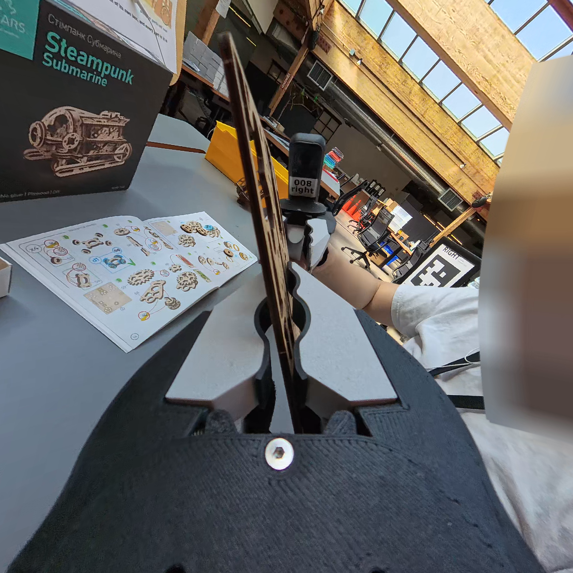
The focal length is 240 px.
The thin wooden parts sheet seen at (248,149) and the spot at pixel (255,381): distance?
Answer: About 2.6 inches, straight-line.
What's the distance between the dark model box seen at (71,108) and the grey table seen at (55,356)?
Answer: 8.7 inches or so.
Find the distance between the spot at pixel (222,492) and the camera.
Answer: 1.8 inches or so.
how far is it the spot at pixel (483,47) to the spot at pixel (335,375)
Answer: Approximately 200.3 inches.
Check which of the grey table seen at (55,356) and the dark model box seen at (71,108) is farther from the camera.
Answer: It's the dark model box.
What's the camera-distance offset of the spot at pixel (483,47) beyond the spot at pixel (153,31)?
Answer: The spot at pixel (483,47) sits 108.0 inches further back.
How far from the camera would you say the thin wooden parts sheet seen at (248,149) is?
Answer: The depth is 2.6 inches.
